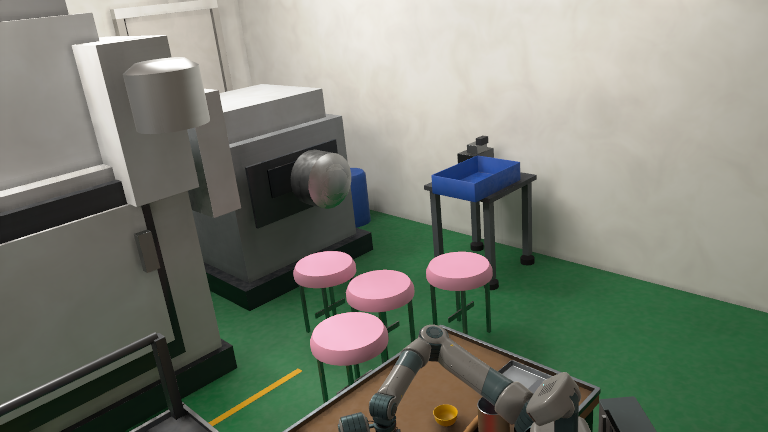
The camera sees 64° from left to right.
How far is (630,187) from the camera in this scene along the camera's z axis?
4595 millimetres

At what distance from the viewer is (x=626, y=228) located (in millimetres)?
4725

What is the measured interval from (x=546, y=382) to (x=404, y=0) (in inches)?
180.97

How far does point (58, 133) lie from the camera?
10.674 feet

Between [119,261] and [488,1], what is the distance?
341.0cm

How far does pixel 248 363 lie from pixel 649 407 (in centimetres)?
254.3

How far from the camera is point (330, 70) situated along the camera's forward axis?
655.5 centimetres

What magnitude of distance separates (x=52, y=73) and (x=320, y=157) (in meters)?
1.944

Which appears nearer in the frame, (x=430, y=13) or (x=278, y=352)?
(x=278, y=352)

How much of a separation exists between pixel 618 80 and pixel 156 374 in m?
3.710

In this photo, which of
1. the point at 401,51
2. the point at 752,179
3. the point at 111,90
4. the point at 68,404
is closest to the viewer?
the point at 111,90

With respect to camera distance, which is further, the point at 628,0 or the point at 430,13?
the point at 430,13

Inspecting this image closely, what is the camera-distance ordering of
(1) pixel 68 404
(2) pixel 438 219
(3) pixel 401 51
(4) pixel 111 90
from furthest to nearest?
(3) pixel 401 51 > (2) pixel 438 219 > (1) pixel 68 404 > (4) pixel 111 90

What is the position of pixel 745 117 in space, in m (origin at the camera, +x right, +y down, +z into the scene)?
(2.301, -0.627, 3.900)

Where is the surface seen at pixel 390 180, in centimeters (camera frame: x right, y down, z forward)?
(6.8, -37.3, 644.6)

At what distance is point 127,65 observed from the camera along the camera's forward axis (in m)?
3.129

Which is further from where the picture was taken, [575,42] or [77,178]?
[575,42]

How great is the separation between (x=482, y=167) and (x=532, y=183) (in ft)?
1.537

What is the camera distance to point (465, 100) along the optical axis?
5418 mm

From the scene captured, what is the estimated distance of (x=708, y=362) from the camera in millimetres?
3749

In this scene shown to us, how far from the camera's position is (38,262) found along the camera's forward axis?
3087 millimetres

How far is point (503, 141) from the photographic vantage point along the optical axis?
527.3 centimetres

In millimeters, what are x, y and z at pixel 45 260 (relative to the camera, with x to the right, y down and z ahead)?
(-1718, 226, 3109)
